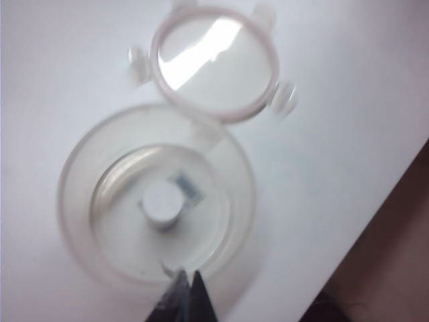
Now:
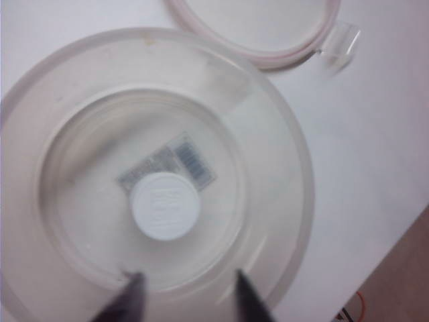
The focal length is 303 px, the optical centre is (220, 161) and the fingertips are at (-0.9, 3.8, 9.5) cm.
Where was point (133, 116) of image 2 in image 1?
[147, 161]
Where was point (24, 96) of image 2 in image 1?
[79, 155]
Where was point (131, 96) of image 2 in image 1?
[145, 149]
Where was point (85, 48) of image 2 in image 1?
[112, 121]
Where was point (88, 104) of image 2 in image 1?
[118, 157]
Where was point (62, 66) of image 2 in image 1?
[100, 134]
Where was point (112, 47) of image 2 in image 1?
[126, 119]
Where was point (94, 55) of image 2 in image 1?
[117, 125]
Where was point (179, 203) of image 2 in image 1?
[172, 198]
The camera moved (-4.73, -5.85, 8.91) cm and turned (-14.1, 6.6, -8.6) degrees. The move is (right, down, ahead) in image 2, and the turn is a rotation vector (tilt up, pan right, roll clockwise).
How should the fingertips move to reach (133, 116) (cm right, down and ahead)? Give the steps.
Match in image 1: (147, 161)
Lens distortion: small
Corrected for the turn = (147, 161) rotated by (14.1, -6.6, 8.6) degrees = (112, 69)
Disparity in y = 69 - 116 = -47 px
Pixels from centre = 69 - 161 = -92 px
Depth = (focal length · move down - pixels from centre · move ahead) / disparity = (303 · (-5.85) - (-92) · 8.91) / (-47) = (-1772.55 - (-819.72)) / (-47) = -952.83 / (-47) = 20.3 cm
Right of the camera = (x - centre x) · depth / focal length = (133 - 220) · 20.3 / 303 = -5.8 cm
Down from the camera = (y - centre y) · depth / focal length = (116 - 161) · 20.3 / 303 = -3.0 cm
From the fingertips = (right, down, depth) - fingertips = (-5.8, -3.0, 20.3) - (-0.9, 3.8, 9.5) = (-4.9, -6.8, 10.8) cm
Is that point where the fingertips would close? no
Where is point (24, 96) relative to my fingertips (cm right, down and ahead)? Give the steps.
Match in image 1: (79, 155)
Lens distortion: small
Corrected for the turn = (79, 155) rotated by (14.1, -6.6, 8.6) degrees = (35, 49)
Disparity in y = 49 - 96 = -47 px
Pixels from centre = 49 - 161 = -112 px
Depth = (focal length · move down - pixels from centre · move ahead) / disparity = (303 · (-5.85) - (-112) · 8.91) / (-47) = (-1772.55 - (-997.92)) / (-47) = -774.63 / (-47) = 16.5 cm
Right of the camera = (x - centre x) · depth / focal length = (24 - 220) · 16.5 / 303 = -10.7 cm
Down from the camera = (y - centre y) · depth / focal length = (96 - 161) · 16.5 / 303 = -3.5 cm
From the fingertips = (right, down, depth) - fingertips = (-10.7, -3.5, 16.5) - (-0.9, 3.8, 9.5) = (-9.8, -7.3, 7.0) cm
Is that point where the fingertips would close? no
